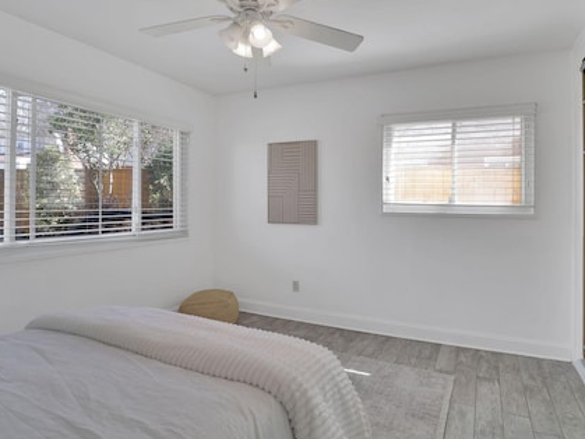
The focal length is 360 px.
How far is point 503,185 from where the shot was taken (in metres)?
2.95

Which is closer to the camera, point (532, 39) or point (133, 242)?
point (532, 39)

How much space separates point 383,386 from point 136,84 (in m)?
3.33

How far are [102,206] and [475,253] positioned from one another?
3.30 metres

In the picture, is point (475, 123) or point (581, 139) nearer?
point (581, 139)

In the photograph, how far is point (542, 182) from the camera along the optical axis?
2.81 meters

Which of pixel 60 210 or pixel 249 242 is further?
pixel 249 242

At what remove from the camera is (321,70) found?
3393mm

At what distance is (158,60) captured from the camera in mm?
3350

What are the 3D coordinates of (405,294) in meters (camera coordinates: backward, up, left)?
(-3.39, -0.70, -1.09)

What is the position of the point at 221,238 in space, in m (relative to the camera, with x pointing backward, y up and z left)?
(-4.48, -0.21, 0.82)

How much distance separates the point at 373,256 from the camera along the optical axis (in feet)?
11.6

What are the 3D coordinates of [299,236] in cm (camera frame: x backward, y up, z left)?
(-395, -18, -10)

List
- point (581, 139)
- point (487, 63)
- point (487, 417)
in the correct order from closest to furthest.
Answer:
point (487, 417)
point (581, 139)
point (487, 63)

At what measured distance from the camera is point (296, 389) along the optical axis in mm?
1293

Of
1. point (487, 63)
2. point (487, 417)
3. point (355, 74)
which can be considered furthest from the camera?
point (355, 74)

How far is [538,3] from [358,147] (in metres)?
1.84

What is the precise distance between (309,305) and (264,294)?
57 centimetres

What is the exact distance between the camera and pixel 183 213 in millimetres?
4137

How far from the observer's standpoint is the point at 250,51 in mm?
2076

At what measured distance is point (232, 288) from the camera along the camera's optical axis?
4.40m

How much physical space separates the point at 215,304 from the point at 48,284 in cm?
138

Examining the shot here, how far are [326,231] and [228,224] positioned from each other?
1.26 m
